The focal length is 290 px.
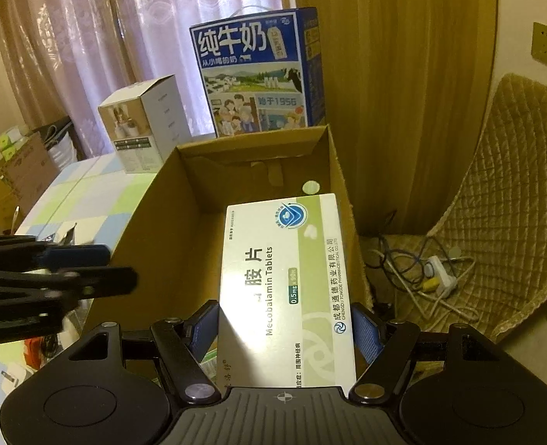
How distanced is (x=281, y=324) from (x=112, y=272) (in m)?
0.098

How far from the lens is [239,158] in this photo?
1.265 ft

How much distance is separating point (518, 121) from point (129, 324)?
745 mm

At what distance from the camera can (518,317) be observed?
406 millimetres

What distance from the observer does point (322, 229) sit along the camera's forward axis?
14.8 centimetres

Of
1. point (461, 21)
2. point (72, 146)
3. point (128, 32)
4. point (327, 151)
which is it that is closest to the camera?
point (327, 151)

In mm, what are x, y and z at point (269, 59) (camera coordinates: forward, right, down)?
(445, -8, -282)

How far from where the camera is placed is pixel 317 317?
125mm

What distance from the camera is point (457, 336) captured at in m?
0.074

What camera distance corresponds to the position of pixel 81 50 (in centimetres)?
111.2

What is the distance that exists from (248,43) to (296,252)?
1.453 ft

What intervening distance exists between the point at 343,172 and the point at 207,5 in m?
1.075

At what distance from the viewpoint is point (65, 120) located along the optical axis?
131.4 centimetres

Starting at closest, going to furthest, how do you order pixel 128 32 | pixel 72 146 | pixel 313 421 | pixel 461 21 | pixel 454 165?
pixel 313 421, pixel 461 21, pixel 454 165, pixel 128 32, pixel 72 146

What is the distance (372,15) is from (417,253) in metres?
0.613

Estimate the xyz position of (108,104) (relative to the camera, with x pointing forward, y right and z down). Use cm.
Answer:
(49.6, -34.2, -24.7)

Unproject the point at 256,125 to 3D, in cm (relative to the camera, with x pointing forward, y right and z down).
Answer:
(55.6, -3.5, -19.3)

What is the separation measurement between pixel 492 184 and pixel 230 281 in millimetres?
676

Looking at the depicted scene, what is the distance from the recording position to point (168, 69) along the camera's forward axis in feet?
4.227

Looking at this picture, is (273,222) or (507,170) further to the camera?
(507,170)

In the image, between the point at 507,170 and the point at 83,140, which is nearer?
the point at 507,170

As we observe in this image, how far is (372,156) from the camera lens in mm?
726

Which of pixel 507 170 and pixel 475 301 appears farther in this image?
pixel 475 301
